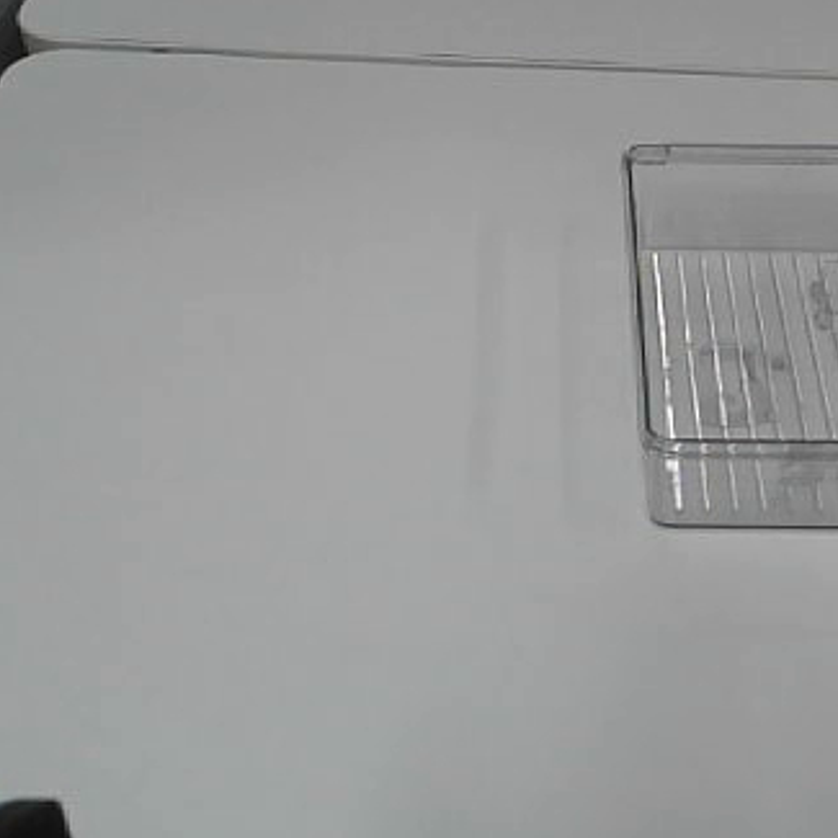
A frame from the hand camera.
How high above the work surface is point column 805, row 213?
Around 0.015 m
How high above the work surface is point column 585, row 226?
Around 0.000 m
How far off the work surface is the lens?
Around 0.352 m
